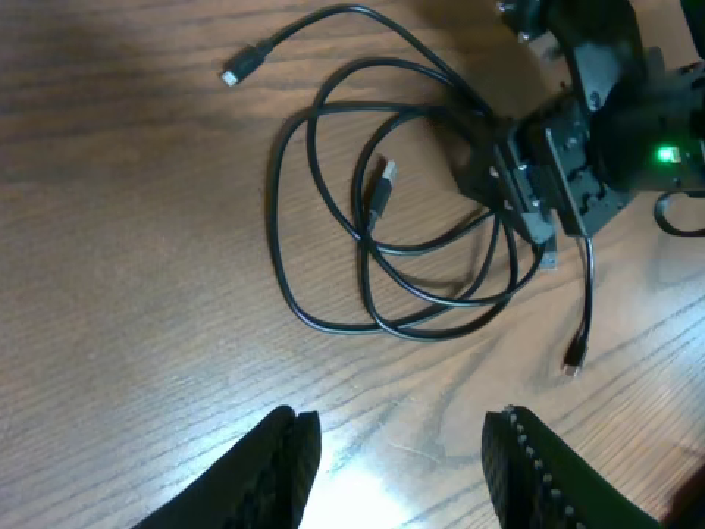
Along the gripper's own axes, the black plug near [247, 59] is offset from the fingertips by nine centimetres left, six centimetres up and twenty-two centimetres forward.
